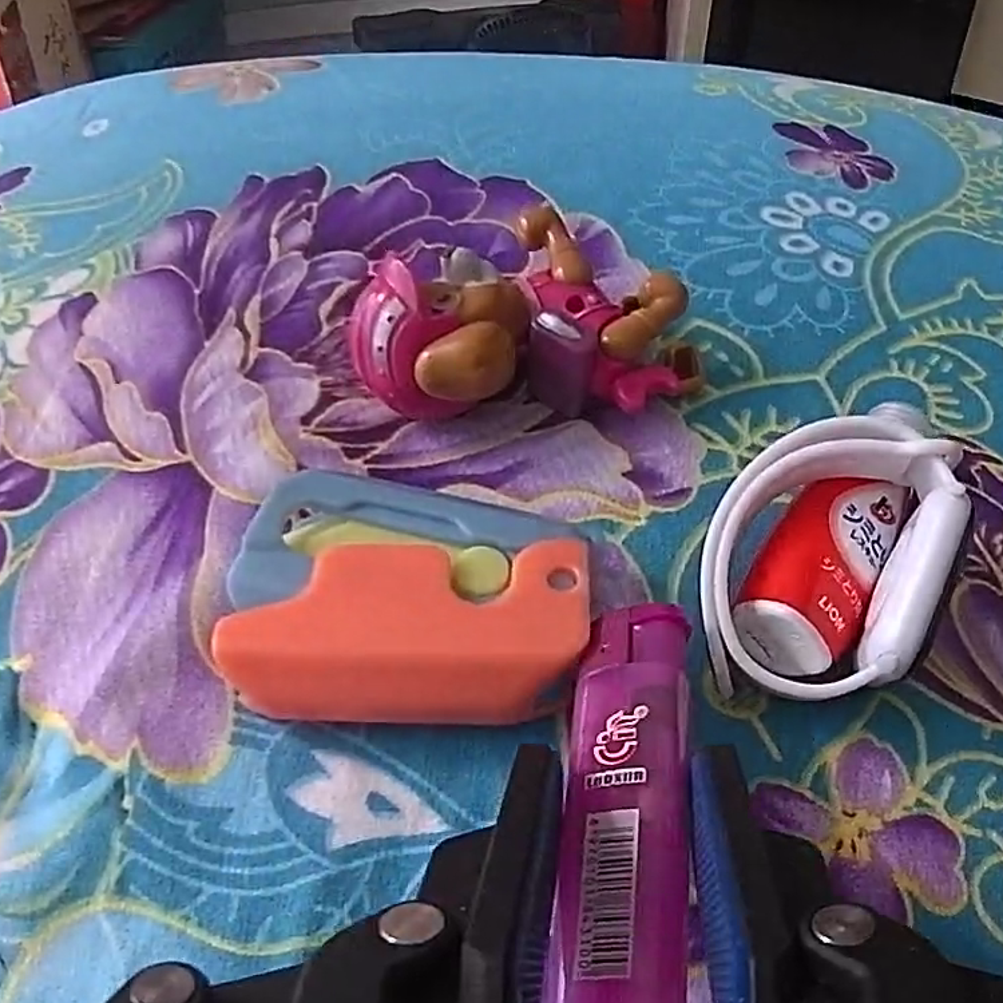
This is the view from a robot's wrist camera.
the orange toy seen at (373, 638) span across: 3.3 cm.
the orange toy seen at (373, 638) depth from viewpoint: 14.0 cm.
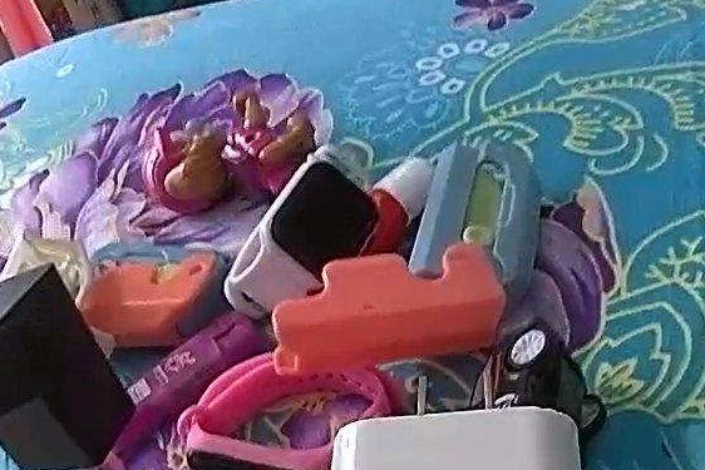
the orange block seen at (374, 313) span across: 3.3 cm.
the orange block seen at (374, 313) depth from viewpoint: 21.7 cm.
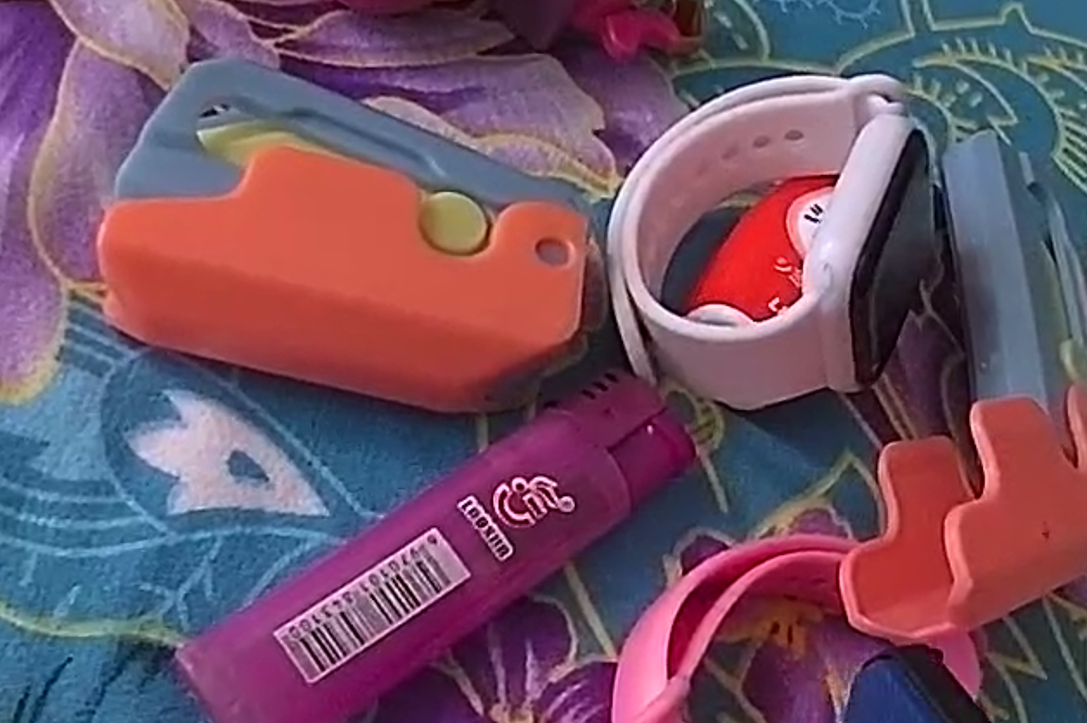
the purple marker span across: 1.9 cm.
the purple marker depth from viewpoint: 13.4 cm.
